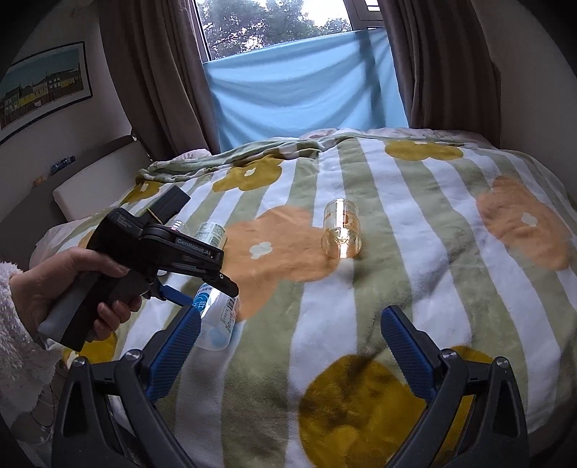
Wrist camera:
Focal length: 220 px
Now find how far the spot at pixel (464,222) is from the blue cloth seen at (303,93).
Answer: 106.5cm.
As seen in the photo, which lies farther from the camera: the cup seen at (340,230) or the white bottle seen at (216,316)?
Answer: The cup.
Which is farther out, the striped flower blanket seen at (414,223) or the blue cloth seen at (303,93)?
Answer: The blue cloth.
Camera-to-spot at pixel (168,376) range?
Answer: 7.0cm.
